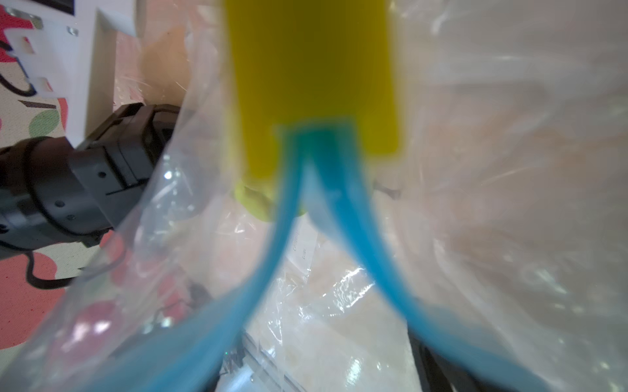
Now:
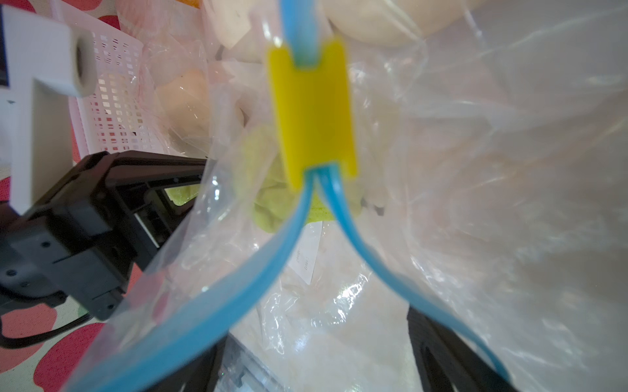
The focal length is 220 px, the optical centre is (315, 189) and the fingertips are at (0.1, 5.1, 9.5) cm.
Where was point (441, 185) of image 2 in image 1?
[469, 169]
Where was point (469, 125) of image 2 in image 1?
[513, 92]
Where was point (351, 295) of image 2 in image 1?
[351, 289]
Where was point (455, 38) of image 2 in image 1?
out of view
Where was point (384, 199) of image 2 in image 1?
[398, 181]
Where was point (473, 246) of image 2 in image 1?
[503, 246]
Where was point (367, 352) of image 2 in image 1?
[367, 348]
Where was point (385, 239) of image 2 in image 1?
[399, 228]
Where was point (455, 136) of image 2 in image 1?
[491, 106]
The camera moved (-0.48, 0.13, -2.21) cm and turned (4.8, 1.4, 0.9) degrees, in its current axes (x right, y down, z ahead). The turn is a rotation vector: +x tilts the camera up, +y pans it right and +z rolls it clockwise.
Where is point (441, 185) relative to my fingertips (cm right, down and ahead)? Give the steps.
In image 1: (469, 169)
Lens distortion: small
Without the rotation = (469, 169) rotated by (-4.8, -1.4, -0.9) degrees = (460, 185)
Disparity in x = 460 - 441 = 19 px
Pixels from centre = 460 - 315 = 145 px
Depth = (focal length · move right - pixels from centre · move ahead) / disparity = (220 · (-0.48) - 145 · (-2.21)) / 19 = (-105.6 - (-320.45)) / 19 = 214.85 / 19 = 11.3 cm
Right of the camera = (x - centre x) · depth / focal length = (441 - 315) · 11.3 / 220 = 6.5 cm
Down from the camera = (y - centre y) · depth / focal length = (185 - 189) · 11.3 / 220 = -0.2 cm
Offset = (right, down, depth) - fingertips = (6.5, -0.2, 11.3) - (0.1, 5.1, 9.5) = (6.4, -5.3, 1.8) cm
Between the fingers? no
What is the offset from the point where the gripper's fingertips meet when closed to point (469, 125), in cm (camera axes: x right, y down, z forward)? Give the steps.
In image 1: (513, 92)
Lens distortion: small
Without the rotation = (513, 92) rotated by (-4.8, -1.4, -0.9) degrees = (496, 112)
Disparity in x = 496 - 469 = 27 px
Pixels from centre = 496 - 315 = 181 px
Depth = (focal length · move right - pixels from centre · move ahead) / disparity = (220 · (-0.48) - 181 · (-2.21)) / 27 = (-105.6 - (-400.01)) / 27 = 294.41 / 27 = 10.9 cm
Right of the camera ≈ 7.6 cm
Down from the camera ≈ -2.9 cm
Offset = (right, down, depth) - fingertips = (7.6, -2.9, 10.9) - (0.1, 5.1, 9.5) = (7.5, -8.0, 1.4) cm
Between the fingers? no
